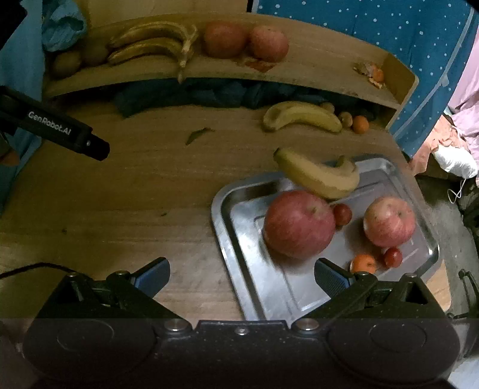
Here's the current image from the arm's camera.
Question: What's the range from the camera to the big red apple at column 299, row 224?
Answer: Around 190 mm

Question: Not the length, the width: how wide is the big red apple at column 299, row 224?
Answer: Around 66 mm

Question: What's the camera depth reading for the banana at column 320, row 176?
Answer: Around 207 mm

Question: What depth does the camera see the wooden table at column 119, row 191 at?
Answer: Around 244 mm

